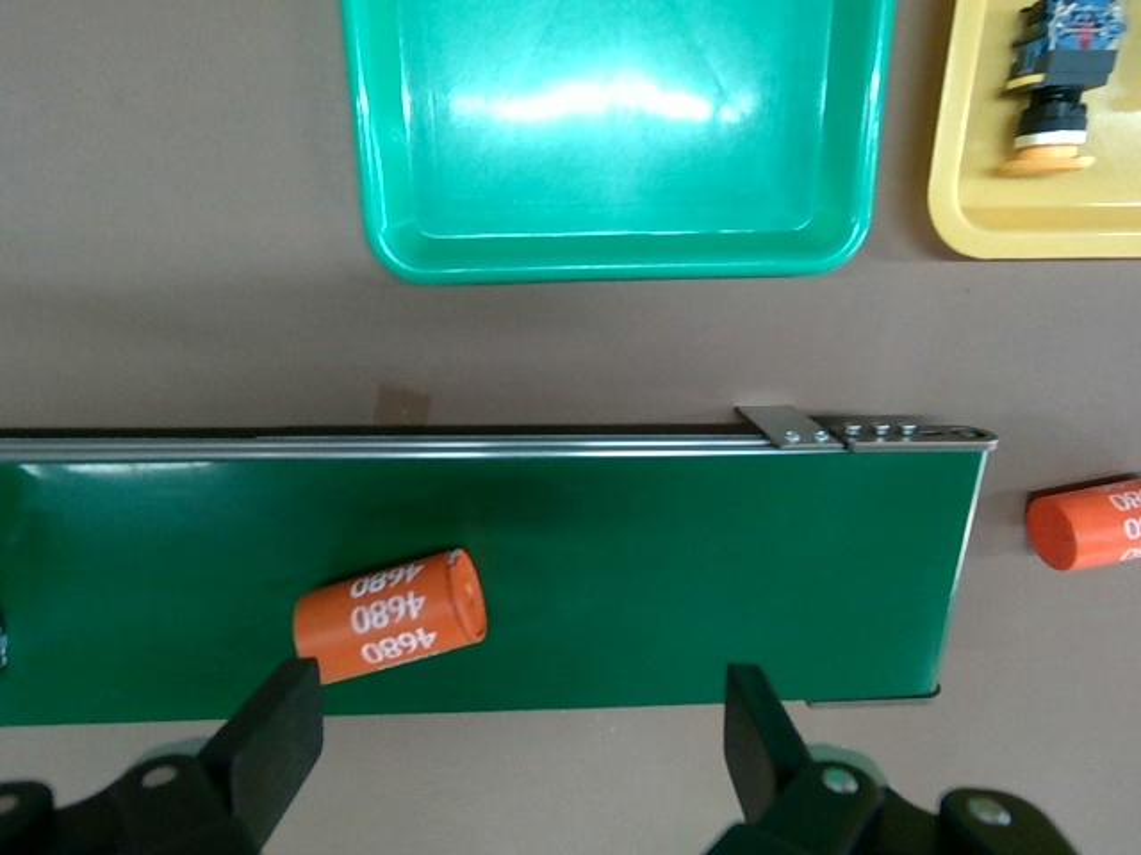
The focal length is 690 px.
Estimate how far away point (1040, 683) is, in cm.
47.3
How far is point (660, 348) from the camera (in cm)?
38.6
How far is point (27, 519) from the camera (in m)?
0.323
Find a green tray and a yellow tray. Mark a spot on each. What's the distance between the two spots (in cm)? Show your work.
Green tray: at (544, 138), depth ≈ 34.8 cm
Yellow tray: at (1079, 214), depth ≈ 37.0 cm
Offset in the image plane ≈ 29.1 cm
Depth offset = 37.0 − 34.8 = 2.2 cm
Straight-line distance = √(offset in the image plane² + depth offset²) = √(29.1² + 2.2²) = 29.2 cm
